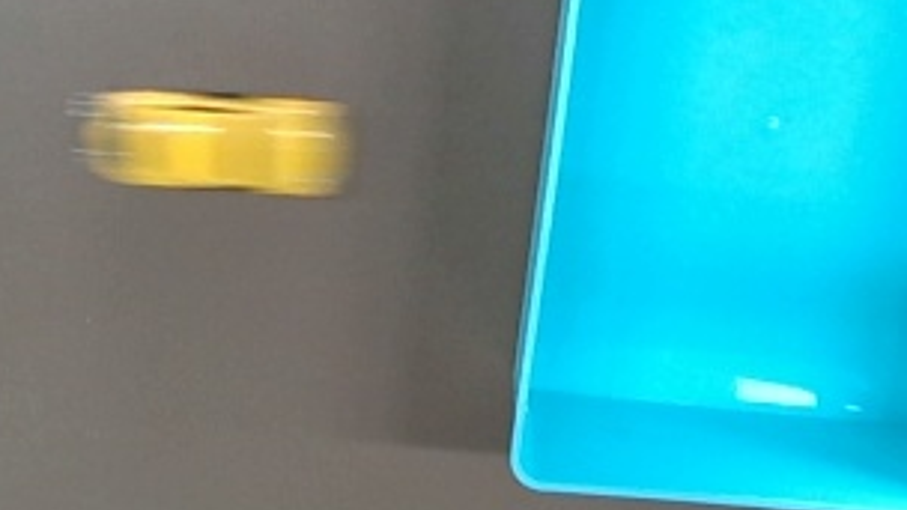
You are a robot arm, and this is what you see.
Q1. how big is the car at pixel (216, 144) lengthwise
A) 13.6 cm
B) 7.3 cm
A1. A

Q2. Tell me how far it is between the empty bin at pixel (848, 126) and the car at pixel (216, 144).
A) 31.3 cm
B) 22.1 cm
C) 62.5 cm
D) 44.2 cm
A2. A

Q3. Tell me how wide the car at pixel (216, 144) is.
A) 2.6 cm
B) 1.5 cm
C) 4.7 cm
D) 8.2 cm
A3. C

